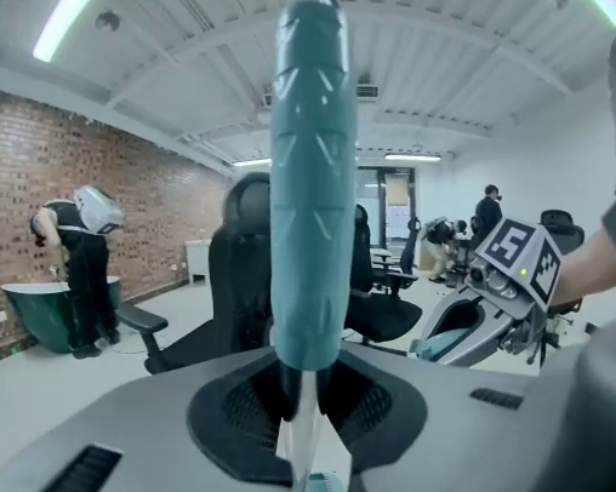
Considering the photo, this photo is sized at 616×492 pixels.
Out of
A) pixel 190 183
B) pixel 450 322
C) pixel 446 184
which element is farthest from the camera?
pixel 446 184

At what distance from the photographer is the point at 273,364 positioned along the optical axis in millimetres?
62

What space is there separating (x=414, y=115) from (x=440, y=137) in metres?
1.129

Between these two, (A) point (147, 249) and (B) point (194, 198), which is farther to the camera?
(B) point (194, 198)

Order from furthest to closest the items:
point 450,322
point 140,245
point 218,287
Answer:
point 140,245 → point 218,287 → point 450,322

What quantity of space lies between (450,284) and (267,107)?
405.5cm

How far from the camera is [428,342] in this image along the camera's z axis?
0.172m

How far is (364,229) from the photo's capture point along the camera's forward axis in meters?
1.399

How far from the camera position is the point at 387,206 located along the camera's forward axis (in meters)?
4.527

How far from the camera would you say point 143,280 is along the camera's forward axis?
213.1 cm

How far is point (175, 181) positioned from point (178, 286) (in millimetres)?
1903

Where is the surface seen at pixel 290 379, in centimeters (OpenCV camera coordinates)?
(-0.6, 5.1, 5.9)

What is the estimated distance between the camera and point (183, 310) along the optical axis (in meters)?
1.981

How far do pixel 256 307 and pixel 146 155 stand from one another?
309.3 centimetres

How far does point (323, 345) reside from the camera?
56 mm

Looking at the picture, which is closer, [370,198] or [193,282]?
[193,282]

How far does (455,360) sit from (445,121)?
3.910m

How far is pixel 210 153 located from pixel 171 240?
2.101 m

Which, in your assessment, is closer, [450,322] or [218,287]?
[450,322]

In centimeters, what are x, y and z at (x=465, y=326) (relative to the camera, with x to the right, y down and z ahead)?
(20.0, 10.0, 18.0)

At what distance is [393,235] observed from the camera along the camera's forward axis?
15.012 ft

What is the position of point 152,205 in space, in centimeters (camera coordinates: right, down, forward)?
(-239.2, -65.0, 227.3)

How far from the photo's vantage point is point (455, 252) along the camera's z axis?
3.295m
